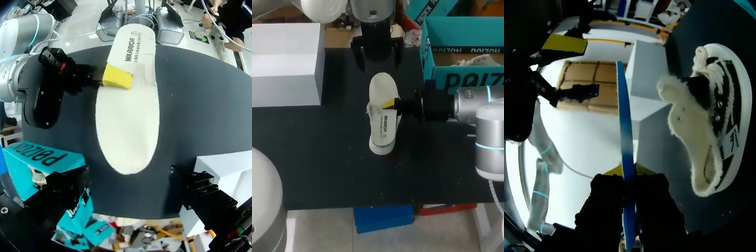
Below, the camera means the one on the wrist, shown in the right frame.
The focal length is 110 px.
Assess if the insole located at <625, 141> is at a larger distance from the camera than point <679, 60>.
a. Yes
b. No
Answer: b.
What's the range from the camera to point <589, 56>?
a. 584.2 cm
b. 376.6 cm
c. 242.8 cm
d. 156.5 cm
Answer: d.
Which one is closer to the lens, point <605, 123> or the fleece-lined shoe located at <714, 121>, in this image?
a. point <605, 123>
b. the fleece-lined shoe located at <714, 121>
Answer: b.
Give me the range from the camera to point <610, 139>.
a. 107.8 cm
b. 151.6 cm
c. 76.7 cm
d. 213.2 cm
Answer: b.
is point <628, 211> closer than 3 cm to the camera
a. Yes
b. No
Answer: b.
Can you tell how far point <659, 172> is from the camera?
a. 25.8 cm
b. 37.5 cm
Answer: b.
